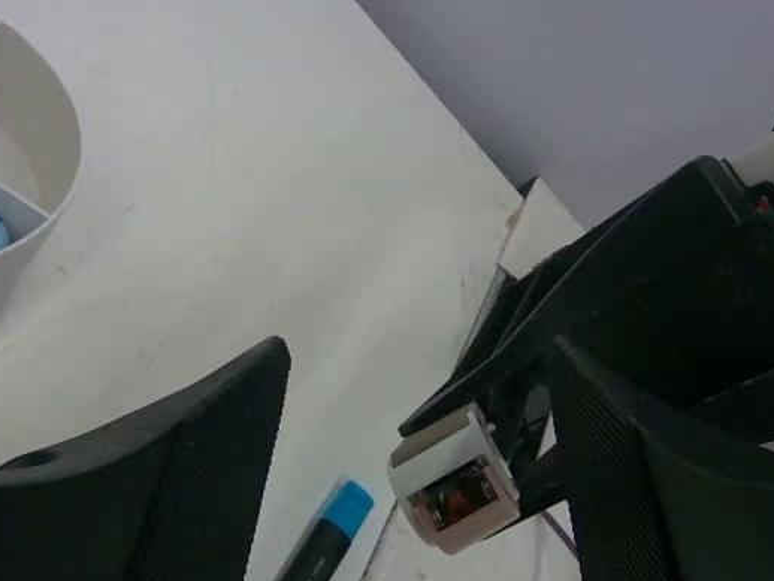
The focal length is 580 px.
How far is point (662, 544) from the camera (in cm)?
7.1
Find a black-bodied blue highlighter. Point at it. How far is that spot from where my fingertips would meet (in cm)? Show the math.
Where the fingertips would meet: pixel (410, 375), depth ≈ 14.8 cm
Black-bodied blue highlighter: pixel (314, 559), depth ≈ 35.2 cm
Ahead = object depth - fingertip depth = 35.2 - 14.8 = 20.4 cm
Right of the fingertips ≈ -7.0 cm
Down from the fingertips ≈ 14.6 cm
Total distance = √(ahead² + right² + down²) = √(20.4² + (-7.0)² + 14.6²) = 26.0 cm
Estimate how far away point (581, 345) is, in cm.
21.0
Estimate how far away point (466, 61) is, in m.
0.70
